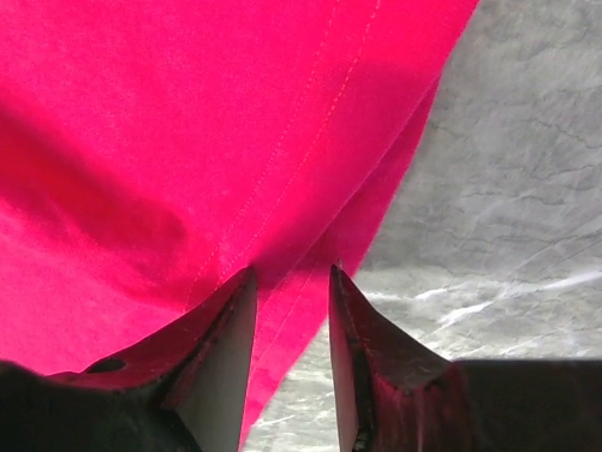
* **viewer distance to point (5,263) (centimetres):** 18.9
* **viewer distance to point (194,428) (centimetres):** 7.7
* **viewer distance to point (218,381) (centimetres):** 9.7
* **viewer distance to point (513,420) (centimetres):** 3.1
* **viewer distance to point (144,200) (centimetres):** 14.2
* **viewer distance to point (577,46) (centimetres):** 9.3
